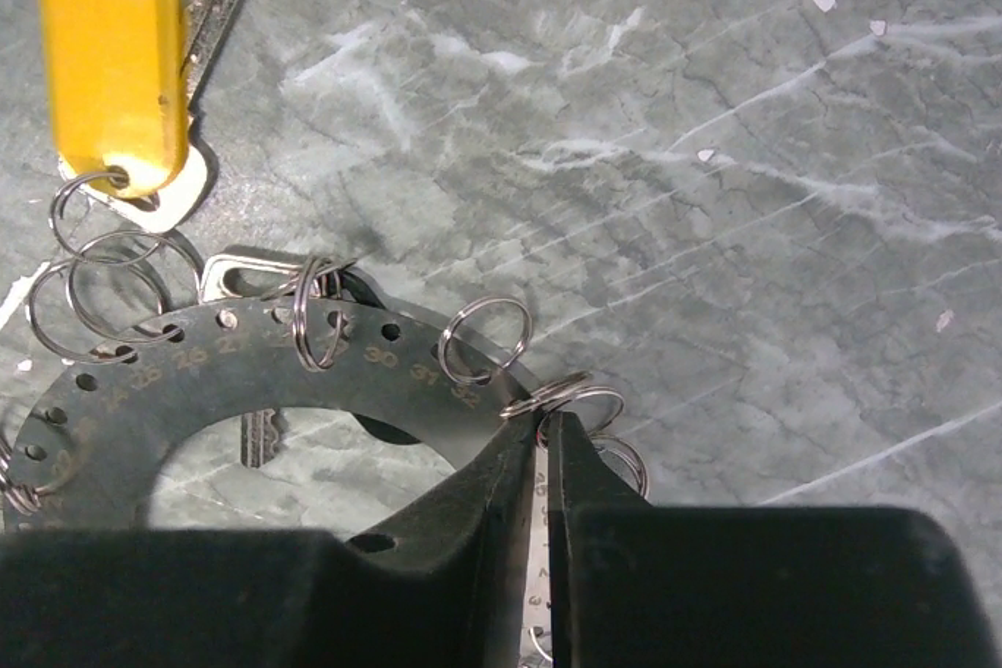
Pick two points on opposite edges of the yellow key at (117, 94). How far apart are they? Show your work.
True size: about 2.3 cm
Opposite edges: (48, 97), (185, 93)
Apparent size = sqrt((185 - 48)^2 + (97 - 93)^2) = 137 px
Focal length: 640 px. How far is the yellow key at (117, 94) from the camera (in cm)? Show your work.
Depth = focal length * true size / apparent size = 640 * 2.3 / 137 = 10.7 cm
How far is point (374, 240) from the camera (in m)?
0.135
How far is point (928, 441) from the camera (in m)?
0.178
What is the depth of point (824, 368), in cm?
16.3
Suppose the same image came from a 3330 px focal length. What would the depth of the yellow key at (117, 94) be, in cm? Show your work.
Depth = focal length * true size / apparent size = 3330 * 2.3 / 137 = 55.9 cm
